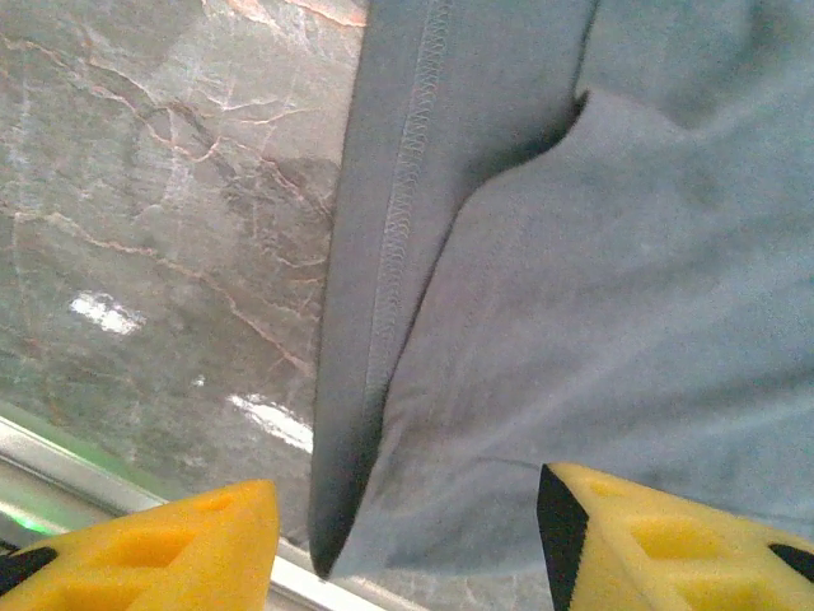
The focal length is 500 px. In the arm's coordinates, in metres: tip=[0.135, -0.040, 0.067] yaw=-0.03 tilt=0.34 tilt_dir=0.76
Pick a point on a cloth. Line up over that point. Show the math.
Cloth: at (572, 279)
Where the gripper would land: (359, 382)
Gap right in the image ≈ 0.069 m
Gap up in the image ≈ 0.028 m
Image right, in the arm's axes = (cos(yaw), sin(yaw)) = (cos(-0.03), sin(-0.03)) = (1.000, -0.030)
Image up, in the arm's axes = (-sin(yaw), cos(yaw)) = (0.030, 1.000)
Move = gap right · image right + gap up · image up = 0.069 · (1.000, -0.030) + 0.028 · (0.030, 1.000) = (0.070, 0.026) m
Target = tip + move = (0.135, -0.040) + (0.070, 0.026) = (0.205, -0.014) m
Length of the move = √(0.070² + 0.026²) = 0.075 m
Already lined up (within 0.02 m)? 0.075 ≥ 0.02, so no
